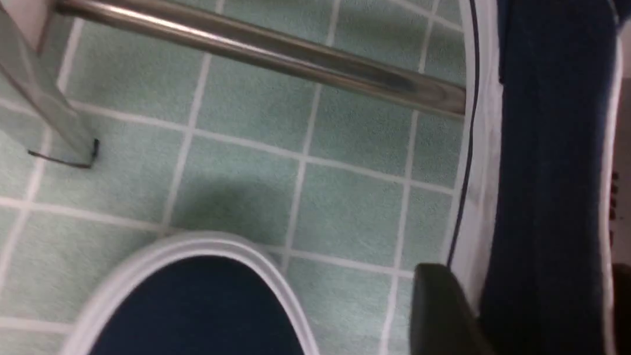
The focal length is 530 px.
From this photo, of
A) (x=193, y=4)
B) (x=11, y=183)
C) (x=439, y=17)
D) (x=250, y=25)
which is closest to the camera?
(x=250, y=25)

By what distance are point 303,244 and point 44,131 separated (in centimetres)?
10.2

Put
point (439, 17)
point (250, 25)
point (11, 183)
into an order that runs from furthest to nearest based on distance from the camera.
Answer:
1. point (439, 17)
2. point (11, 183)
3. point (250, 25)

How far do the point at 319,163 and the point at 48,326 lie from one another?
0.115m

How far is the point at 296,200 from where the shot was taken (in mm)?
214

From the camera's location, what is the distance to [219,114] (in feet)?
0.691

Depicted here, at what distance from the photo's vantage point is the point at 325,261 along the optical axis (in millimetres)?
214

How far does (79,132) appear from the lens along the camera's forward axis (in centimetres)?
17.0

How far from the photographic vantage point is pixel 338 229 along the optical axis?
0.714 feet

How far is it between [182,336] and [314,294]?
2.64 inches

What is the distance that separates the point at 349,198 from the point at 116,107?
98 millimetres

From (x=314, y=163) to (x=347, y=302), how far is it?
58 millimetres

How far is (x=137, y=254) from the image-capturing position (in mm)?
193

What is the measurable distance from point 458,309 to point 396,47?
0.167m

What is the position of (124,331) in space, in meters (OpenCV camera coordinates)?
(-0.055, 0.044, 0.153)

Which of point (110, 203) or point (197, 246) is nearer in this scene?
point (197, 246)

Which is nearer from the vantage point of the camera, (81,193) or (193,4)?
(81,193)

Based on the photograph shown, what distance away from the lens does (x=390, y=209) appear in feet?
0.741

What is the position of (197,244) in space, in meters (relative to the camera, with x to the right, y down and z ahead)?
(-0.037, 0.021, 0.165)

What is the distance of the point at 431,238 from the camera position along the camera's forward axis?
9.05 inches

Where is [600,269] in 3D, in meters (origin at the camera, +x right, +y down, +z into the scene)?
(0.052, 0.017, 0.097)

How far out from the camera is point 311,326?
0.208 meters
